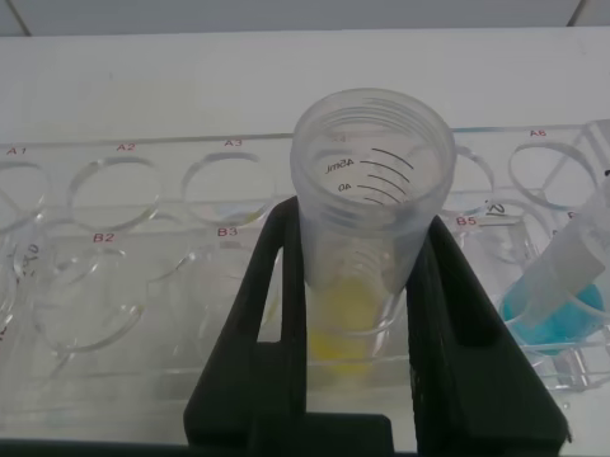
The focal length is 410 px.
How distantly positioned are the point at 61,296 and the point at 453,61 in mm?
276

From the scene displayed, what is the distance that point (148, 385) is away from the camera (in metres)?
0.17

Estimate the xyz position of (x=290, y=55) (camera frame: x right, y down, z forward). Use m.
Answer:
(-0.010, -0.121, 0.288)

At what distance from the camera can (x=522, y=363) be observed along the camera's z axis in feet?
0.24

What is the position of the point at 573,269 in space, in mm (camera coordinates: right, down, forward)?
(77, 12, 114)

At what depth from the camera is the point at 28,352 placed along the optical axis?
0.17 metres

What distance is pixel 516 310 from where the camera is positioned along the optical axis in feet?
0.48

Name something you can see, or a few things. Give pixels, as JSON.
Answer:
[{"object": "clear rack", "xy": [66, 254]}]

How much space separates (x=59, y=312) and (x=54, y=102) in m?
0.15

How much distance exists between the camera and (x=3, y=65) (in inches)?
10.99

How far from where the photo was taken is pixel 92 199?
0.22 meters

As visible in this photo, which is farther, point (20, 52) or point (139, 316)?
point (20, 52)

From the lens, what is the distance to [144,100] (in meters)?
0.26

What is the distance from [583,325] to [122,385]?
17.0 centimetres

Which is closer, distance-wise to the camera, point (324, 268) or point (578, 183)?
point (324, 268)

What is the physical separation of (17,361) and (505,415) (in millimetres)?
189

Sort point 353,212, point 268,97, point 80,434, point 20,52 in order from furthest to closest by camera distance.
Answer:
1. point 20,52
2. point 268,97
3. point 80,434
4. point 353,212

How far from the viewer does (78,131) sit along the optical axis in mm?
247
